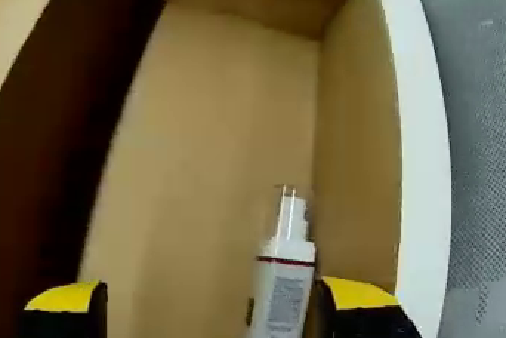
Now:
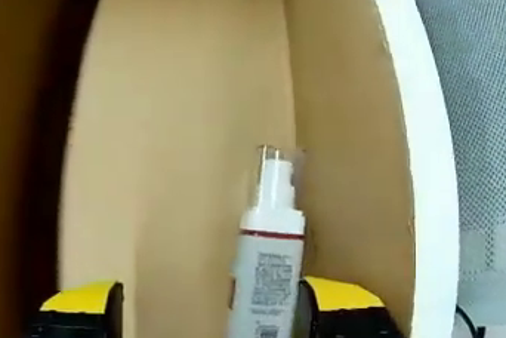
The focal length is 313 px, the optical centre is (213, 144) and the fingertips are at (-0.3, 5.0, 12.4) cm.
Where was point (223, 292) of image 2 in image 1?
[240, 308]
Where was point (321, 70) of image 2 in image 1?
[342, 122]
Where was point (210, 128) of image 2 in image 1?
[239, 159]
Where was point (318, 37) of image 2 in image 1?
[344, 92]
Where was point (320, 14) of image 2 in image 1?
[348, 71]
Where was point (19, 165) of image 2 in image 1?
[64, 163]
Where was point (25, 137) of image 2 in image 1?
[74, 138]
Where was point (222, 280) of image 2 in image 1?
[239, 298]
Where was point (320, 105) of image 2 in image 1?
[336, 154]
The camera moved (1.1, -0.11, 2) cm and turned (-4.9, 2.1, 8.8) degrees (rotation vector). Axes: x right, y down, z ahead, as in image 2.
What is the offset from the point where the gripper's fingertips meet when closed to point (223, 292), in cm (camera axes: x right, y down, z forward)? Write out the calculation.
Same point in image 1: (240, 308)
Lens distortion: too large to triangulate
Estimated depth ≈ 14.7 cm
Right of the camera ≈ 0.5 cm
Down from the camera ≈ 7.5 cm
Offset = (right, down, depth) - fingertips = (0.5, 7.5, 14.7) - (-0.3, 5.0, 12.4) = (0.8, 2.5, 2.3) cm
Between the fingers? no
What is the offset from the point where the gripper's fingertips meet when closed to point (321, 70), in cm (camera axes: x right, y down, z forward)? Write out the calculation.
Same point in image 1: (342, 122)
Lens distortion: small
Corrected for the turn = (342, 122) rotated by (4.9, -2.1, -8.8) degrees = (323, 77)
Shift in y = 77 - 70 = 7 px, too small to triangulate
Estimated depth ≈ 14.2 cm
Right of the camera ≈ 5.2 cm
Down from the camera ≈ -3.6 cm
Offset = (right, down, depth) - fingertips = (5.2, -3.6, 14.2) - (-0.3, 5.0, 12.4) = (5.5, -8.6, 1.8) cm
Between the fingers? no
